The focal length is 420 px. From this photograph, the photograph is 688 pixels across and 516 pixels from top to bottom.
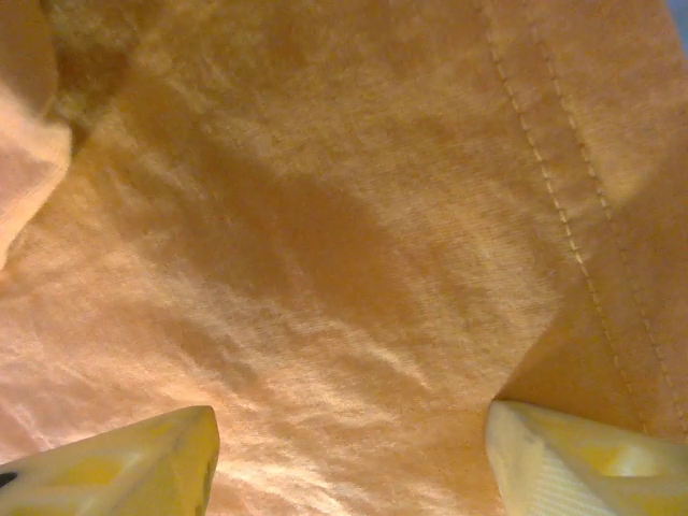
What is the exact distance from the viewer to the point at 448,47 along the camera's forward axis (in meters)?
0.07

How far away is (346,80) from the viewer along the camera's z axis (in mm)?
74

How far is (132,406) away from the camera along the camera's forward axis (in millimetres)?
125

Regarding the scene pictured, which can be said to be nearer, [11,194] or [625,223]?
[625,223]

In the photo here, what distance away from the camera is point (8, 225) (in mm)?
97

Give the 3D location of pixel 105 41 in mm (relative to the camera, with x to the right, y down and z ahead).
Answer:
(-48, -44, 83)

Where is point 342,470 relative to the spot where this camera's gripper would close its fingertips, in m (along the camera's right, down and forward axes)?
(-0.003, 0.020, 0.018)

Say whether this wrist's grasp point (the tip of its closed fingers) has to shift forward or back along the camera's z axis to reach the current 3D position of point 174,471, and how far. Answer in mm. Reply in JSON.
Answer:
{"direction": "back", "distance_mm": 21}

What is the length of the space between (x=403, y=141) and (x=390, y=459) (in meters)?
0.08

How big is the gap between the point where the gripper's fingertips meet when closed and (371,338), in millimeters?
19

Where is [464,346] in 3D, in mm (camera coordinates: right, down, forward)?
(24, 18, 87)

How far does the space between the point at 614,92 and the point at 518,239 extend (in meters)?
0.03

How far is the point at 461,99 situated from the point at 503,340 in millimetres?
47

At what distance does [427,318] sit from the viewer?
87 mm

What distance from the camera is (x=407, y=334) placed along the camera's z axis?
89 millimetres

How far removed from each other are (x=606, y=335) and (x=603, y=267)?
1.4cm

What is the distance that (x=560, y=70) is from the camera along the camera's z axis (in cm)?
6.4

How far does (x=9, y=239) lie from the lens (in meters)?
0.10

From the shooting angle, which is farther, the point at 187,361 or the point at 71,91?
the point at 187,361

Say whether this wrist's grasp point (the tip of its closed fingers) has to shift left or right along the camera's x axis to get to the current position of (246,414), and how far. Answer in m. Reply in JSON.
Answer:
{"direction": "left", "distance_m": 0.029}

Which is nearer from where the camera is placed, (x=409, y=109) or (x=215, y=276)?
(x=409, y=109)

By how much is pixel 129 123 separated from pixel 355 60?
51 mm

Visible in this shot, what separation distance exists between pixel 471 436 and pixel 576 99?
72 millimetres

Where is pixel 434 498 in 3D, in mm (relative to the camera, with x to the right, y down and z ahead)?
(22, 61, 105)

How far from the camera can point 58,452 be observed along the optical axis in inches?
2.78
